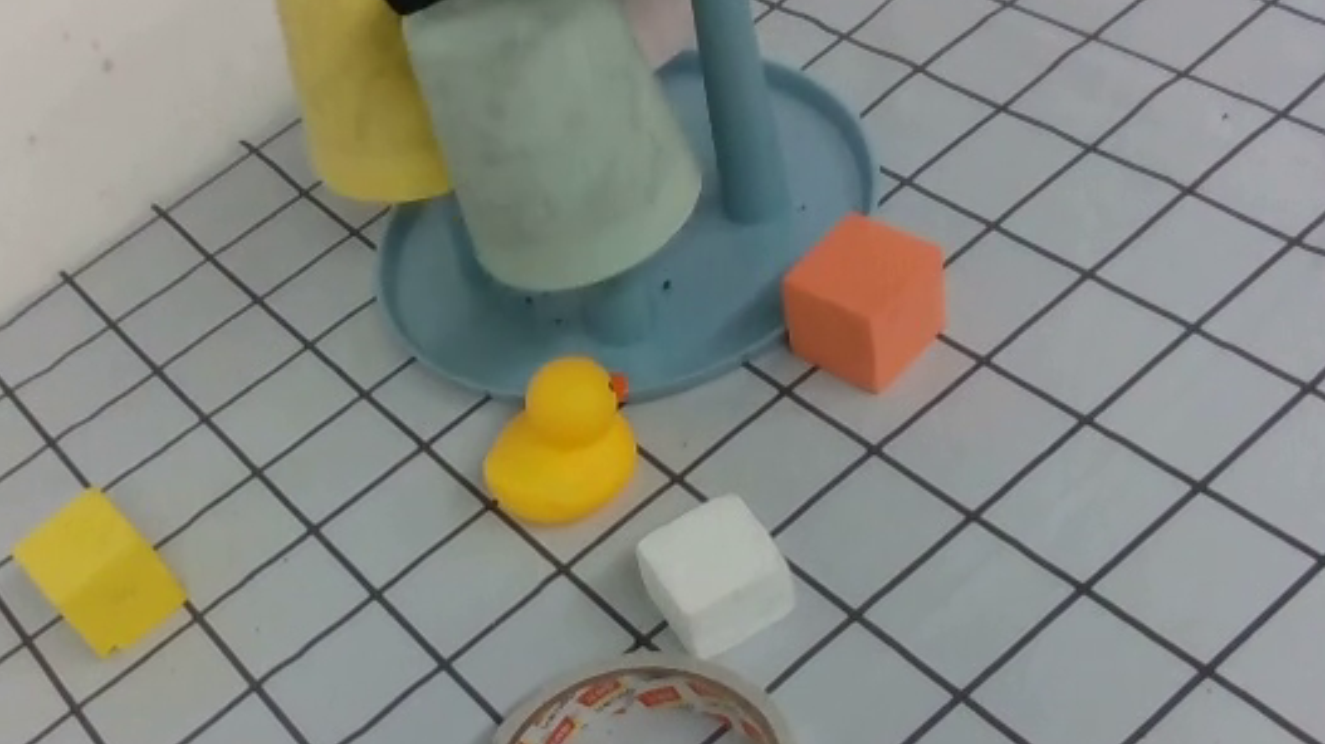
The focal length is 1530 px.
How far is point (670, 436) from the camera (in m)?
0.505
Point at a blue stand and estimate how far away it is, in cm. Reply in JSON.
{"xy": [785, 154], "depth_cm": 57.8}
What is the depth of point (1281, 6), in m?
0.565
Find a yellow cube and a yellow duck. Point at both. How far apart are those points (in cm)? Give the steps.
Yellow cube: pixel (91, 564), depth ≈ 48.5 cm
Yellow duck: pixel (561, 461), depth ≈ 47.8 cm
Gap in the image plane ≈ 15.2 cm
Depth gap = 48.5 − 47.8 = 0.7 cm
Distance = √(gap in the image plane² + depth gap²) = √(15.2² + 0.7²) = 15.2 cm
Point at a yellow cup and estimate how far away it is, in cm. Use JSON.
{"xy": [370, 136], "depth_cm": 50.5}
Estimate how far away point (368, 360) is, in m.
0.566
